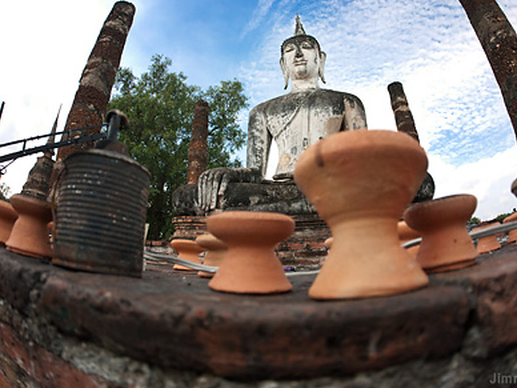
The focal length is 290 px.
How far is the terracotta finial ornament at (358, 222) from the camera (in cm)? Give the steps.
Endpoints: (362, 129), (362, 297)
Real size ≈ 14.5 cm
Apparent size = 297 − 129 = 168 px
Depth = focal length × real size / apparent size = 290 × 14.5 / 168 = 25.0 cm
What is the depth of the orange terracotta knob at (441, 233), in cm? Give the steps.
Endpoints: (441, 197), (440, 271)
Real size ≈ 8.0 cm
Apparent size = √((441 − 440)² + (271 − 197)²) = 74 px
Depth = focal length × real size / apparent size = 290 × 8.0 / 74 = 31.4 cm
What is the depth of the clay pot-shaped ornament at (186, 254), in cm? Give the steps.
Endpoints: (172, 249), (202, 249)
Real size ≈ 7.1 cm
Apparent size = 202 − 172 = 30 px
Depth = focal length × real size / apparent size = 290 × 7.1 / 30 = 68.6 cm
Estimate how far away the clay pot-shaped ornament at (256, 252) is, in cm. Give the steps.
Endpoints: (206, 227), (294, 227)
Real size ≈ 9.7 cm
Apparent size = 294 − 206 = 88 px
Depth = focal length × real size / apparent size = 290 × 9.7 / 88 = 32.0 cm
